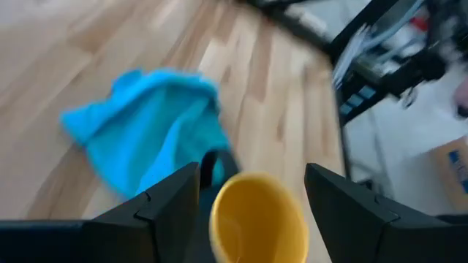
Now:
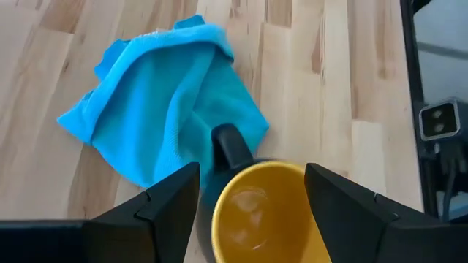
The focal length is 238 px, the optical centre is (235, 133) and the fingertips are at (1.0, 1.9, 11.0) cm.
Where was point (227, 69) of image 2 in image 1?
[213, 119]
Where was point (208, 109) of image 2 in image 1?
[193, 144]
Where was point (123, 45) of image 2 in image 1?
[141, 74]
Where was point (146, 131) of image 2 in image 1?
[144, 145]
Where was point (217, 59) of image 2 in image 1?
[207, 109]
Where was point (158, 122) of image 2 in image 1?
[156, 140]
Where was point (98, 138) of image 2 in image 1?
[96, 139]
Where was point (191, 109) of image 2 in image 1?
[185, 138]
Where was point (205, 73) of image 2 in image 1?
[198, 116]
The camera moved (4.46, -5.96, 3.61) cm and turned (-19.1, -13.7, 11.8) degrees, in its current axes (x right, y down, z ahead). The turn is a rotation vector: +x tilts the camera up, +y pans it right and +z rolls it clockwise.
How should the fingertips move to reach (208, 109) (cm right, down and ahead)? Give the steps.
In image 1: (193, 144)
Lens distortion: small
With the camera's turn undone = (193, 144) rotated by (19.1, 13.7, -11.8) degrees = (245, 66)
Disparity in y = 66 - 109 = -43 px
Pixels from centre = 66 - 133 = -67 px
Depth = (focal length * move down - pixels from centre * move ahead) / disparity = (238 * (-5.96) - (-67) * 3.61) / (-43) = (-1418.48 - (-241.87)) / (-43) = -1176.61 / (-43) = 27.4 cm
Right of the camera = (x - centre x) * depth / focal length = (208 - 235) * 27.4 / 238 = -3.1 cm
Down from the camera = (y - centre y) * depth / focal length = (109 - 133) * 27.4 / 238 = -2.8 cm
From the fingertips = (right, down, depth) - fingertips = (-3.1, -2.8, 27.4) - (1.0, 1.9, 11.0) = (-4.1, -4.7, 16.4) cm
Between the fingers? no
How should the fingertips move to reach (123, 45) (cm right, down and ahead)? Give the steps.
In image 1: (141, 74)
Lens distortion: small
With the camera's turn undone = (141, 74) rotated by (19.1, 13.7, -11.8) degrees = (175, 4)
Disparity in x = 175 - 123 = 52 px
Pixels from centre = 175 - 235 = -60 px
Depth = (focal length * move right - pixels from centre * move ahead) / disparity = (238 * 4.46 - (-60) * 3.61) / 52 = (1061.48 - (-216.6)) / 52 = 1278.08 / 52 = 24.6 cm
Right of the camera ≈ -11.7 cm
Down from the camera ≈ -9.2 cm
From the fingertips = (right, down, depth) - fingertips = (-11.7, -9.2, 24.6) - (1.0, 1.9, 11.0) = (-12.7, -11.1, 13.6) cm
Between the fingers? no
